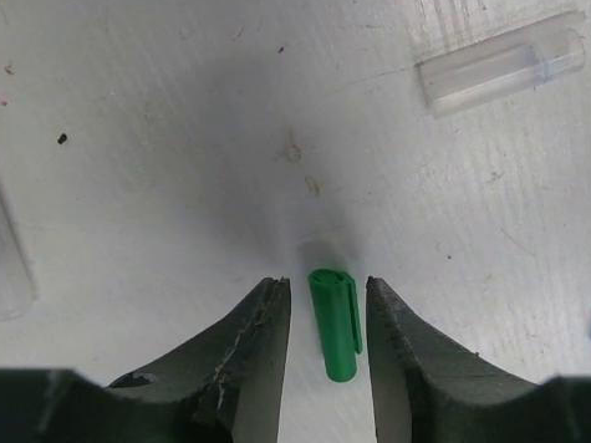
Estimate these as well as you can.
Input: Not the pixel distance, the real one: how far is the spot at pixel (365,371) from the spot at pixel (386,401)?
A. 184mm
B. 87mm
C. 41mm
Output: B. 87mm
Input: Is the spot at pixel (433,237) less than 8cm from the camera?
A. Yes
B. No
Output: B. No
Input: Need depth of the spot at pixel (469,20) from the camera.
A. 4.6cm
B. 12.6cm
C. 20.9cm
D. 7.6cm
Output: B. 12.6cm
